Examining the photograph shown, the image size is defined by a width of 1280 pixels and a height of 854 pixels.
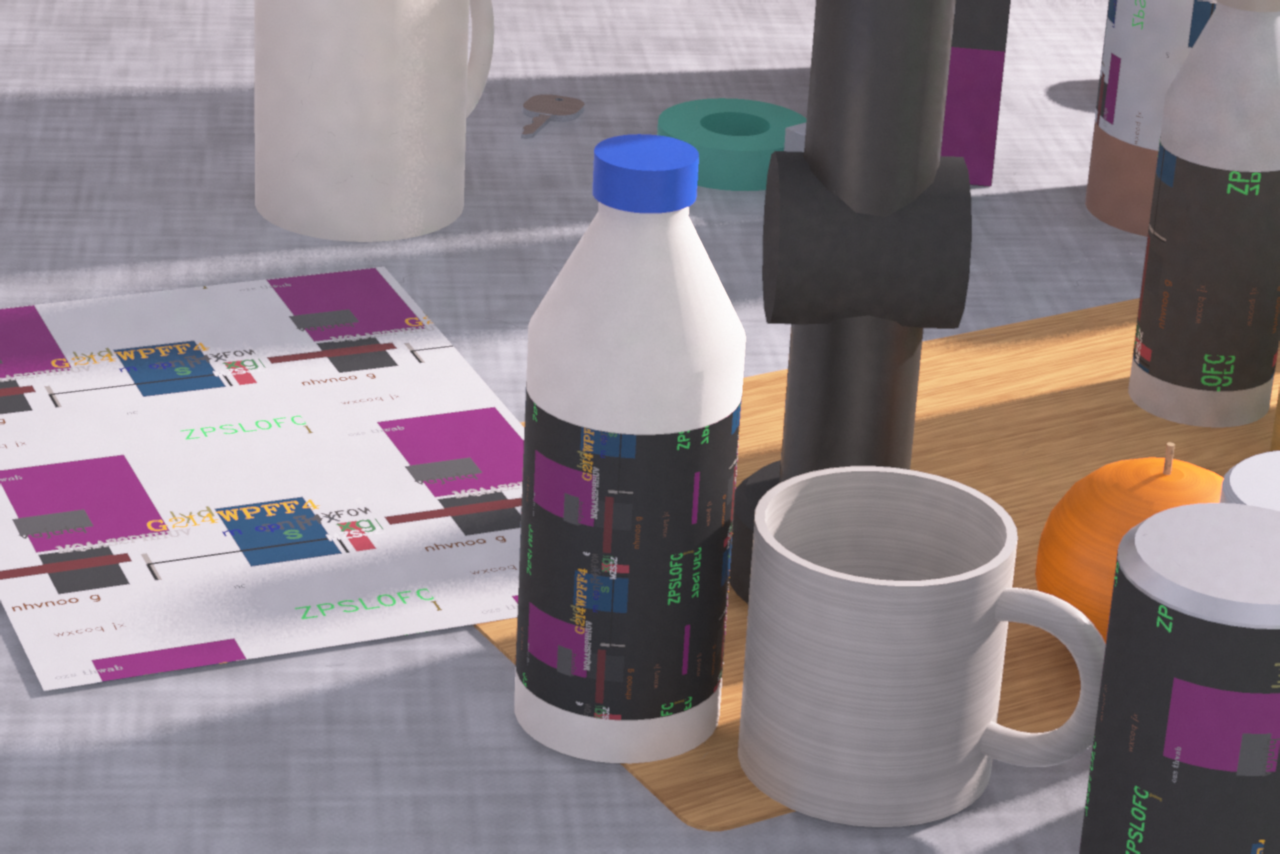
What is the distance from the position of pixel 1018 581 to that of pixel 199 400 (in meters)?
0.315

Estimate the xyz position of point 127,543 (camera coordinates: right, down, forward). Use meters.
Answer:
(-0.173, 0.039, 1.066)

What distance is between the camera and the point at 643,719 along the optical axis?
3.110 feet

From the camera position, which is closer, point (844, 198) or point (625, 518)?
point (625, 518)

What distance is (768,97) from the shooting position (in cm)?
151.9

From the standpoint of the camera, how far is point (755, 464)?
1146 mm

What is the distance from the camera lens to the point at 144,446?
1134 millimetres

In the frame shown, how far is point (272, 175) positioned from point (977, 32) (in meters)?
0.318

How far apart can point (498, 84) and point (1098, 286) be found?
1.122 feet

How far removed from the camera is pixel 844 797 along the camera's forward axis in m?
0.925

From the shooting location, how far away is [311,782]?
3.077 feet

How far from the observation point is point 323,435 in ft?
3.772

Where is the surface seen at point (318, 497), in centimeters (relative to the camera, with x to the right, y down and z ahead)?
(-11.3, 2.5, 110.4)

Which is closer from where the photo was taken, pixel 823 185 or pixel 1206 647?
pixel 1206 647

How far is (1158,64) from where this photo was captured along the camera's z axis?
134.5cm

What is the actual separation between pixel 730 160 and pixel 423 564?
1.275 feet

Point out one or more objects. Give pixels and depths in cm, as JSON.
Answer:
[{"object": "mug", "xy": [888, 655], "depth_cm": 90.3}, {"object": "bottle", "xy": [629, 473], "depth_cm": 91.2}]

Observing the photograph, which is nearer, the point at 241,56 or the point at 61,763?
the point at 61,763
